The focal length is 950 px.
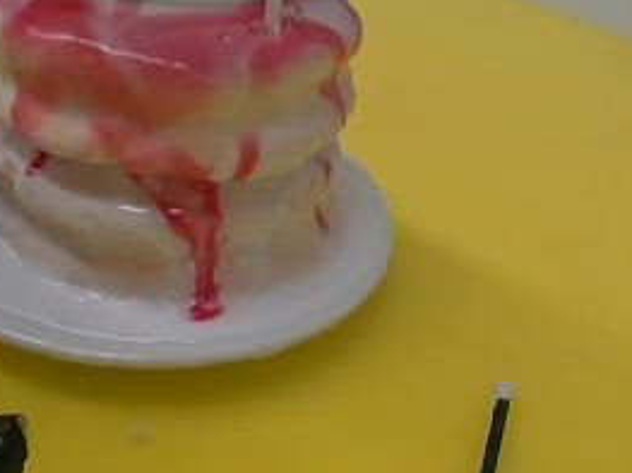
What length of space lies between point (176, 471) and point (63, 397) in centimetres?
3.2

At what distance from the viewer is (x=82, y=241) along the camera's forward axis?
0.659 feet

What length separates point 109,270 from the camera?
0.665 feet

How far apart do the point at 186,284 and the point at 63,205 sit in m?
0.03

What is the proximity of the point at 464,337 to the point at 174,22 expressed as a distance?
102mm

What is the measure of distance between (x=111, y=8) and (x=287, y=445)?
9.4cm

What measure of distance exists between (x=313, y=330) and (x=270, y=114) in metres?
0.05

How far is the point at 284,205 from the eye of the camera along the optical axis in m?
0.21

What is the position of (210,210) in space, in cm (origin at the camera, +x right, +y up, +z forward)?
(-2.2, 0.5, 20.0)

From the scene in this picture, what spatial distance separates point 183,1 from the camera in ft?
0.63

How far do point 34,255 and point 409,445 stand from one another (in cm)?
9.3

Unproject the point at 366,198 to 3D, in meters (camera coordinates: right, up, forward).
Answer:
(0.013, 0.009, 0.246)

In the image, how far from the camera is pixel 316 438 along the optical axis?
195mm

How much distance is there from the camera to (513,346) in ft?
0.76

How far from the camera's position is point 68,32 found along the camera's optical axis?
0.19m

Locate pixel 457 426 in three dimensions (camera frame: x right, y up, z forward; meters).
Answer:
(0.031, -0.042, 0.204)

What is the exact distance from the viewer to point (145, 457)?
0.18m

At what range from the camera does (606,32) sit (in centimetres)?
42.7
